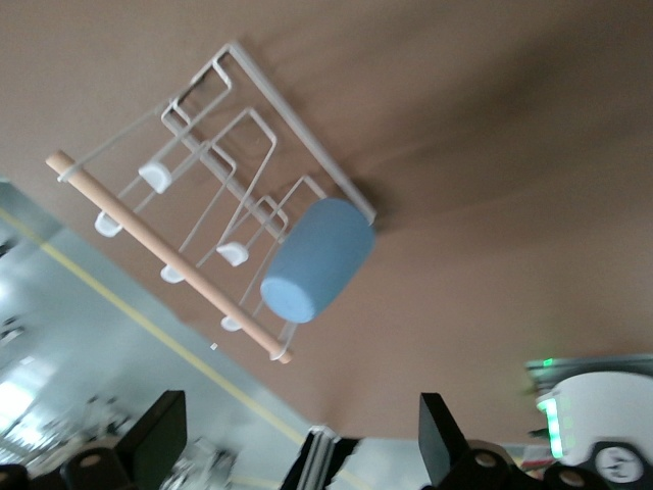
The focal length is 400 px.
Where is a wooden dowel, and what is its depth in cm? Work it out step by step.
Location: (162, 256)
Opposite edges: (50, 156), (291, 357)
Size in the image = sqrt((291 - 50)**2 + (357 - 156)**2) = 314 px
Actual size ~ 24.9 cm
Depth = focal length * actual size / size in the image = 400 * 24.9 / 314 = 31.7 cm
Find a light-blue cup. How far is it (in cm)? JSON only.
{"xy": [316, 260], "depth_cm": 33.2}
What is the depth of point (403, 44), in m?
0.308
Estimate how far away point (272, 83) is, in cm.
36.6
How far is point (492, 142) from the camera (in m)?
0.341
